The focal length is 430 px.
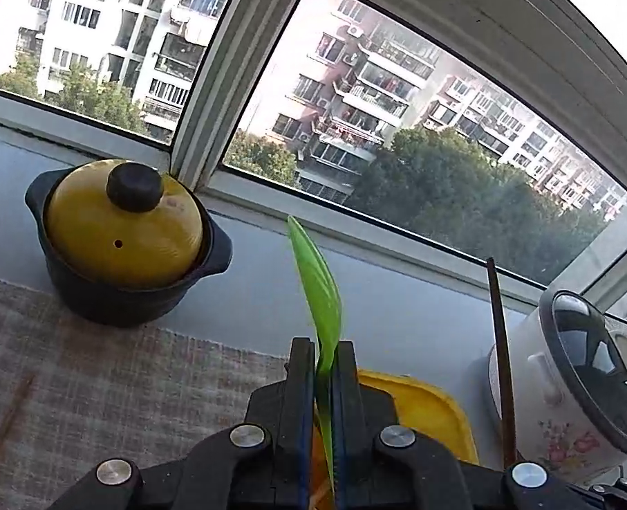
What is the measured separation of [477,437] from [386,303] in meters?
0.221

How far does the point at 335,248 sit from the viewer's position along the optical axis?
1.996 feet

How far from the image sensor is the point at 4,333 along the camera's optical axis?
29.2cm

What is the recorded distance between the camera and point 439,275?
688 mm

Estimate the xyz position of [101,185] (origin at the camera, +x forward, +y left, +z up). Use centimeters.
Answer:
(32.8, 18.0, 5.8)

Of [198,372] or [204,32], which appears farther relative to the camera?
[204,32]

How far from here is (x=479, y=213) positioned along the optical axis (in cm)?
66.4

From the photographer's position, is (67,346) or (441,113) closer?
(67,346)

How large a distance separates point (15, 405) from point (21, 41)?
439mm

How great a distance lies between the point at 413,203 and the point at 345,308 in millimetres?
216

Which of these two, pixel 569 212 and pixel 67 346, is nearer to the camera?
pixel 67 346

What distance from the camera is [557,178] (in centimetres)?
61.9

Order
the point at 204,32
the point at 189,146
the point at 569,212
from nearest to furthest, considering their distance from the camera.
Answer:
the point at 204,32, the point at 189,146, the point at 569,212

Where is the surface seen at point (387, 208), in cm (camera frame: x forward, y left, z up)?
(64.5, -11.3, 7.1)

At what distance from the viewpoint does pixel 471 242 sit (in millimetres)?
711

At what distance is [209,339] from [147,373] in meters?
0.077

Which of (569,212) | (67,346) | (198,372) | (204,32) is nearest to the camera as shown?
(67,346)

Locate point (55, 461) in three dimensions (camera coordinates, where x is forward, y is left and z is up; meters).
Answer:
(0.251, 0.194, -0.156)

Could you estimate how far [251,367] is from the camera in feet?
1.317

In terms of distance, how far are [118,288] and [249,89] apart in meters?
0.288

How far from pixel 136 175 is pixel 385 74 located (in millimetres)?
325

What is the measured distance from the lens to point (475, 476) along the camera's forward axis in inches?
2.80

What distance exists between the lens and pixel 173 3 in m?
0.405
